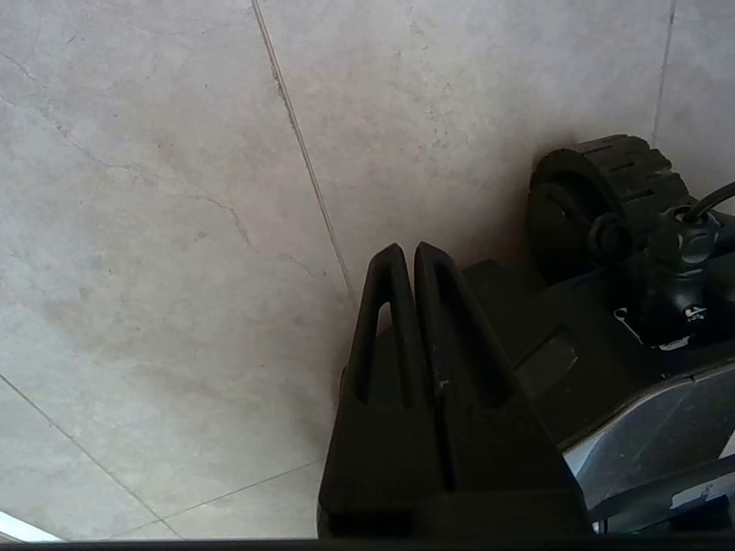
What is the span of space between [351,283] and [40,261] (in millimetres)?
246

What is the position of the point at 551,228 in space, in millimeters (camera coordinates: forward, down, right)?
(401, -38, 147)

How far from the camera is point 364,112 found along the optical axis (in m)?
0.379

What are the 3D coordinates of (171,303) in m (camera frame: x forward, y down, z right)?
(0.432, 0.024, -0.168)

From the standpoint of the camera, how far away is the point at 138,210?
0.381 meters

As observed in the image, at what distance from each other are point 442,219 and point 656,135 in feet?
0.691

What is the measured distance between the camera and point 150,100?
342mm

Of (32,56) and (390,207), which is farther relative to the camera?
(390,207)

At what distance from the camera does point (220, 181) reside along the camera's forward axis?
1.257ft

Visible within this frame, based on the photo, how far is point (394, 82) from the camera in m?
0.373

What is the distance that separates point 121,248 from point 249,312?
118 mm

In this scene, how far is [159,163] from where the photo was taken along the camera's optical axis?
1.199ft

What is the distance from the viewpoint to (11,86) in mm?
310

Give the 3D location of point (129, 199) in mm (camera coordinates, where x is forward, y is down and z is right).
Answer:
(374, -57, -177)

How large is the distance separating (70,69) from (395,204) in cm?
24.8

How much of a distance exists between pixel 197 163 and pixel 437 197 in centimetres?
19.6

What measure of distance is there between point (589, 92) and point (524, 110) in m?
0.060

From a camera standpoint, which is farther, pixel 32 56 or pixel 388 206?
pixel 388 206

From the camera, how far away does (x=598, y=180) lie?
13.50 inches

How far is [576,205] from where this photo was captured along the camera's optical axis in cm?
36.2
